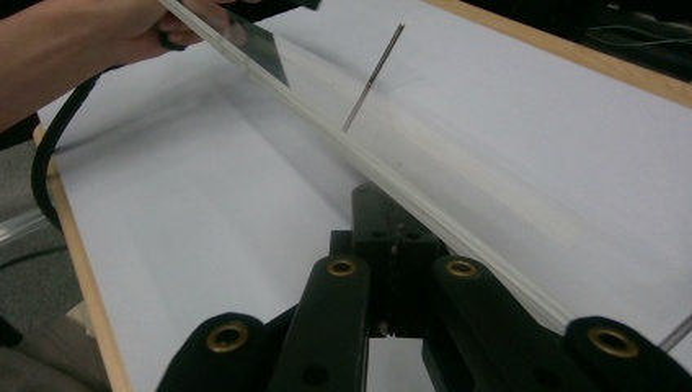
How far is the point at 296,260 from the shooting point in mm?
250

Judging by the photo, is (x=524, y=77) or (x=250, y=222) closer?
(x=250, y=222)

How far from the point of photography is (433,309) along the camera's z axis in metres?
0.076

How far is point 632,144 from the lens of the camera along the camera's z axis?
1.014ft

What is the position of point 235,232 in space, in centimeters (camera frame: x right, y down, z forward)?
(-8.3, 2.8, 26.9)

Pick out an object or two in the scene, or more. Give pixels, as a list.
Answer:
- black cable [41,172]

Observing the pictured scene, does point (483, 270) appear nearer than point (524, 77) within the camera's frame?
Yes

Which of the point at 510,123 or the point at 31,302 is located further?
the point at 31,302

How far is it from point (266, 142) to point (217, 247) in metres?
0.115

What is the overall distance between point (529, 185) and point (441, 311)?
0.255 meters

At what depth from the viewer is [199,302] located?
0.767 ft

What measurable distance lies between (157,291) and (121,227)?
72 millimetres

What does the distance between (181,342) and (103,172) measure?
19.1 cm

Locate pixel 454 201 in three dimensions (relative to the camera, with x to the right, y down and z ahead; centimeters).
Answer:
(8.5, 0.5, 27.7)

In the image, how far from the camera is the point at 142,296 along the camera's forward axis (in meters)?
0.239

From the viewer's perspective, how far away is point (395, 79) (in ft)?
1.286

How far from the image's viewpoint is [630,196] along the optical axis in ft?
0.894

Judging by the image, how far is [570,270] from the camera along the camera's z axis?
0.772 ft
